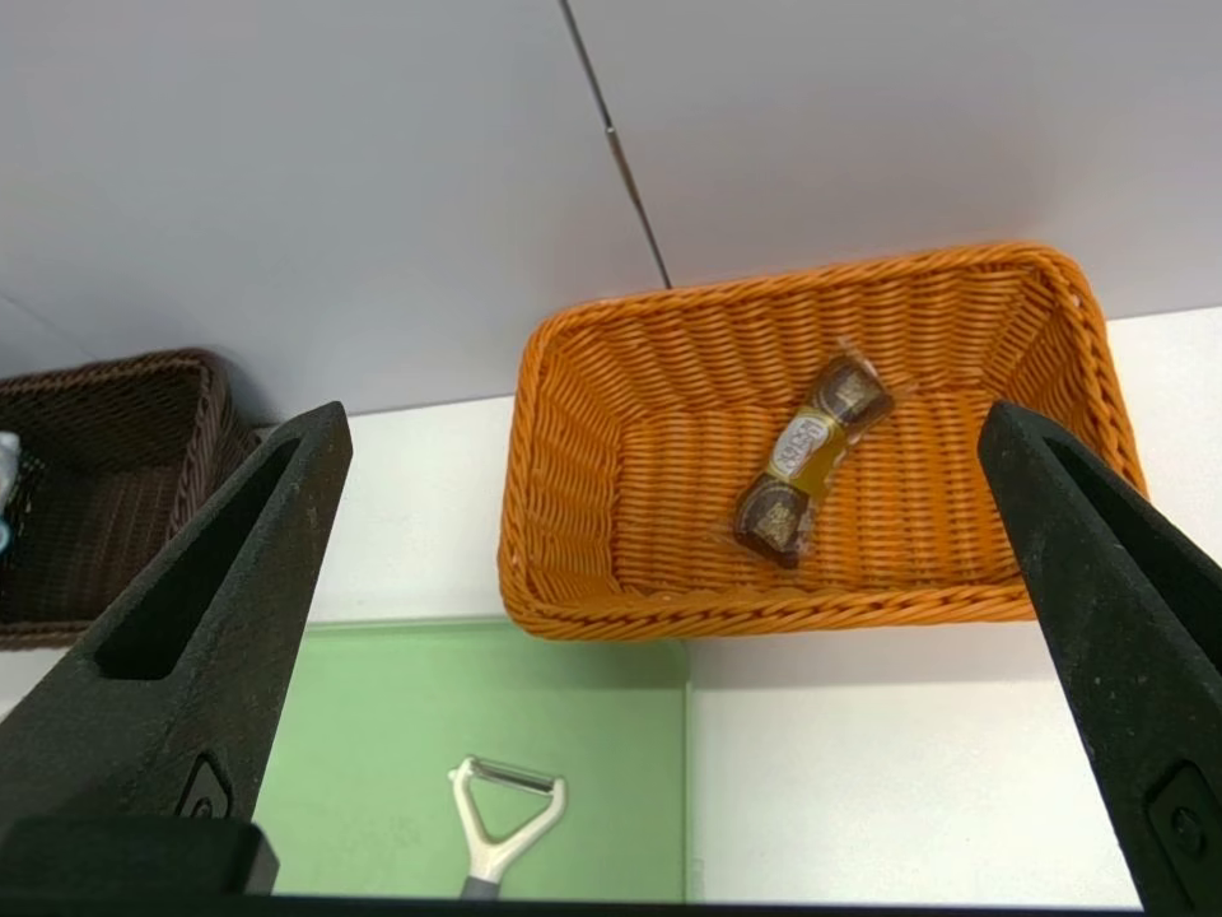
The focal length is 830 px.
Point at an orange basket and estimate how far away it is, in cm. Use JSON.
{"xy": [584, 559], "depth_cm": 47.1}
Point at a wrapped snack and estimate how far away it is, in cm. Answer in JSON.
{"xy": [811, 456], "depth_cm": 43.8}
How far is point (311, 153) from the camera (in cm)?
40.1
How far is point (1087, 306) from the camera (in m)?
0.39
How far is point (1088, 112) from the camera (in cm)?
35.9
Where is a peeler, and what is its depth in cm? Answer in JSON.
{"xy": [497, 815], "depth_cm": 45.2}
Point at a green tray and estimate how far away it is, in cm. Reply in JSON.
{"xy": [381, 740], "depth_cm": 49.4}
